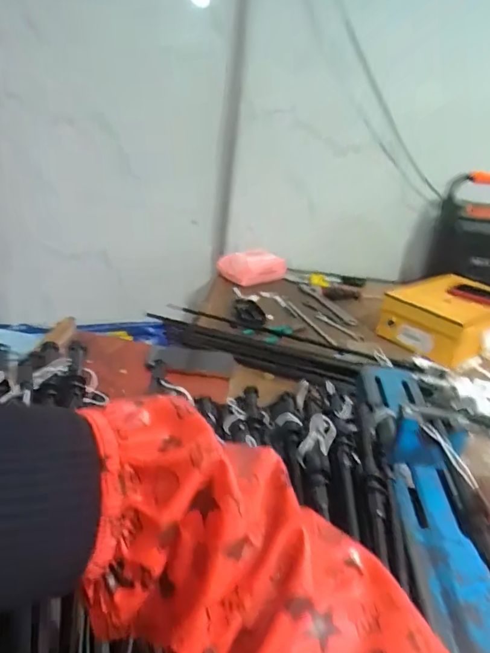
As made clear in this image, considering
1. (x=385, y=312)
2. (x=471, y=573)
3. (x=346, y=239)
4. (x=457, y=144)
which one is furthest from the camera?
(x=346, y=239)

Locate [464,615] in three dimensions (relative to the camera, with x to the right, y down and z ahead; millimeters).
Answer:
(178, 235, 385)

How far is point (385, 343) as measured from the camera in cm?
109.5

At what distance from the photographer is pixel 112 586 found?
208mm

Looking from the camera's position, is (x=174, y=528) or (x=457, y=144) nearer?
(x=174, y=528)

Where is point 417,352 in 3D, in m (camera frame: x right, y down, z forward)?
(0.377, 0.057, 1.031)

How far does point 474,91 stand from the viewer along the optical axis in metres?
1.39

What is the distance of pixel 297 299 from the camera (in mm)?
1344

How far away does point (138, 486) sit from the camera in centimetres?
21.2

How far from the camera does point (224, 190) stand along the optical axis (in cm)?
182.5

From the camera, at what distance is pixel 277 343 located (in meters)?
0.97

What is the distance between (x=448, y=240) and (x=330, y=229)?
47.6 cm

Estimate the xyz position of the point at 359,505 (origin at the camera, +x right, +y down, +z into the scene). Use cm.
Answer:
(11.0, 17.1, 45.1)

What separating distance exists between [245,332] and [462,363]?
1.540 feet

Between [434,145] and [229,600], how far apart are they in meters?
1.60

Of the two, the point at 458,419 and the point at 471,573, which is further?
the point at 458,419

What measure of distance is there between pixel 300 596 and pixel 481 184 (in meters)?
1.31

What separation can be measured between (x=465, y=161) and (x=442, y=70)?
0.31 metres

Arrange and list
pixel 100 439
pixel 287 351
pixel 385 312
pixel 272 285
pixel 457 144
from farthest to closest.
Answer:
pixel 457 144, pixel 272 285, pixel 385 312, pixel 287 351, pixel 100 439

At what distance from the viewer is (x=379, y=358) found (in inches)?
36.13

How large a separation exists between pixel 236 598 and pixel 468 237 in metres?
1.27

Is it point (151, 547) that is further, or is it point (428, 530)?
point (428, 530)

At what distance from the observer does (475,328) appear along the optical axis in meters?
0.96
